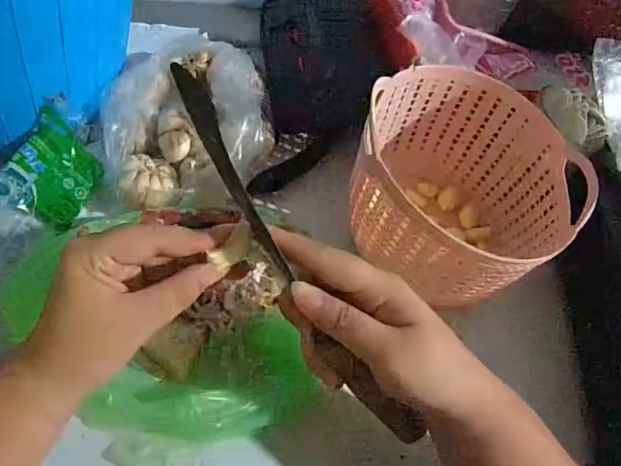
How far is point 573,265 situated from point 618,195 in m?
0.08

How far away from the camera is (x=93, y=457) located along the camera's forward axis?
0.30m

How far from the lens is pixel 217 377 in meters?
0.33

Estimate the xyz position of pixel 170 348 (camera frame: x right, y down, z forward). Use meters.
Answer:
(-0.094, 0.078, 0.317)

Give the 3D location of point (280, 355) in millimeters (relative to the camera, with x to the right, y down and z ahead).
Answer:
(-21, 88, 346)

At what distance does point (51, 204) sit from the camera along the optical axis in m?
0.37

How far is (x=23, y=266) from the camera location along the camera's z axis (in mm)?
335

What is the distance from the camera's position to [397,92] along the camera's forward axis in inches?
15.46

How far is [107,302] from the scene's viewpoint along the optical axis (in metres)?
0.23

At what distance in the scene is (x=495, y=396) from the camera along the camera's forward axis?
256mm

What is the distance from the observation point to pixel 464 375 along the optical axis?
25.1 centimetres

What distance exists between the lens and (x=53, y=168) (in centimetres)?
36.4

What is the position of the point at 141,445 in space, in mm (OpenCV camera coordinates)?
(-117, 149, 308)
